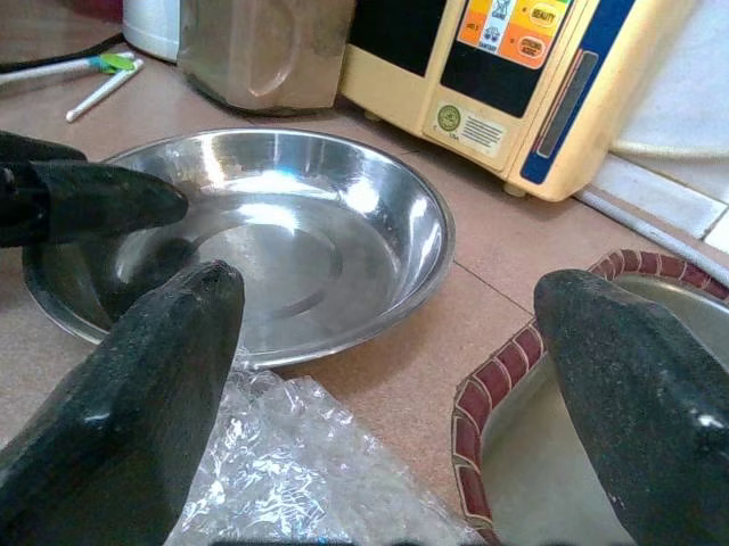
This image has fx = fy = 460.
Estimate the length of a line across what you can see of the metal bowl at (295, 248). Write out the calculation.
Real size ≈ 15.6 cm
Edges: (27, 248), (452, 248)
Apparent size = 452 - 27 = 425 px
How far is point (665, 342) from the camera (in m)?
0.066
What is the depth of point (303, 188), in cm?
26.0
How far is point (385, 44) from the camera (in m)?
0.373
